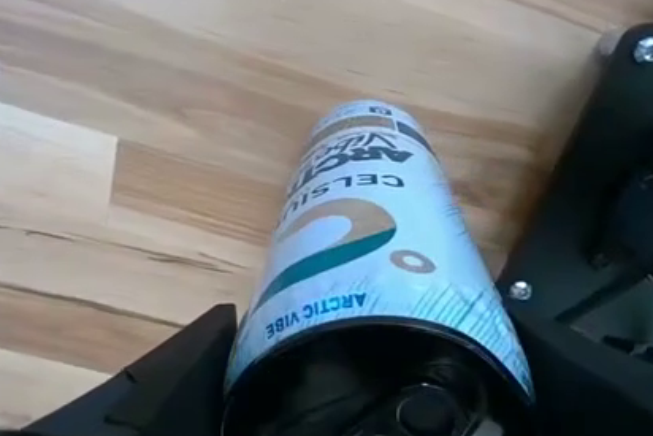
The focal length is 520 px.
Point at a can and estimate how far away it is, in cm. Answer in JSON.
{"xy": [379, 433], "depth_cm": 8.2}
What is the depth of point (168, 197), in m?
0.234
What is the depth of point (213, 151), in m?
0.225
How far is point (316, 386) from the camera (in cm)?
7.9
